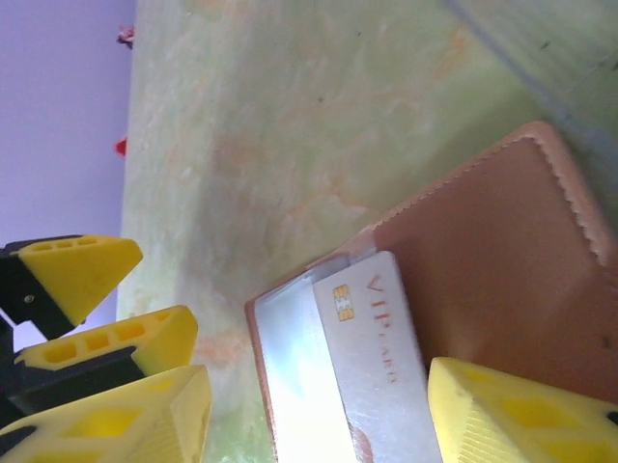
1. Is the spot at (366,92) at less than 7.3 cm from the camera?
no
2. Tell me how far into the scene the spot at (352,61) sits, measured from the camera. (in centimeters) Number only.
14.7
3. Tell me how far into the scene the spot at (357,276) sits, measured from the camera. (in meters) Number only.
0.125
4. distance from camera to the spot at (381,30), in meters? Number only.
0.135
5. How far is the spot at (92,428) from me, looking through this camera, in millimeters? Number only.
71
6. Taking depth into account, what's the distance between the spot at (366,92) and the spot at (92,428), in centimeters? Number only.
13.0
